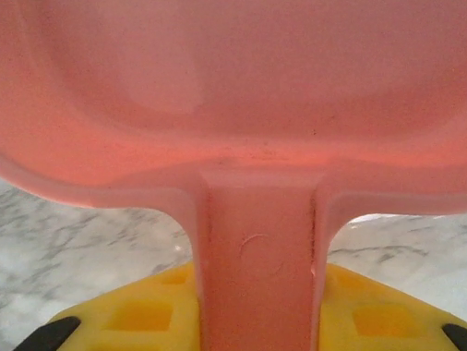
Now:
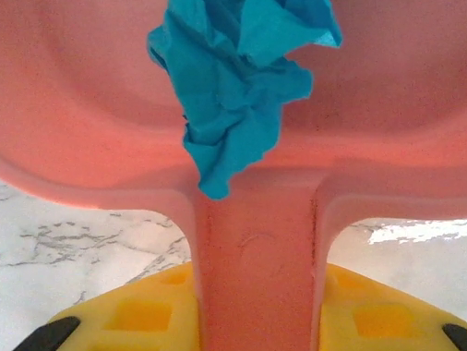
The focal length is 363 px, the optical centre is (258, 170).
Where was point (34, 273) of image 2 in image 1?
out of view
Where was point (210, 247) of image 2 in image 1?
moved
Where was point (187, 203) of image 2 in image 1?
moved
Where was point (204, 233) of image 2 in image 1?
moved
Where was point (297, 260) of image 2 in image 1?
moved
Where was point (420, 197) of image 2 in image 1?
moved
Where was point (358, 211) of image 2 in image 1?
moved
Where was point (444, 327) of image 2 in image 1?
on the gripper
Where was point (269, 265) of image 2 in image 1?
moved
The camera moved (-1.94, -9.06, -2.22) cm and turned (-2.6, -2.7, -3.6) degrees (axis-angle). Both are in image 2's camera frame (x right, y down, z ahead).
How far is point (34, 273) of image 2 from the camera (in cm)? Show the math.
Same point in image 1: out of view, so can't triangulate
Estimated depth ≈ 11.7 cm
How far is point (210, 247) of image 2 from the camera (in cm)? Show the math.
Same point in image 1: it moved, so can't triangulate
Estimated depth ≈ 7.3 cm
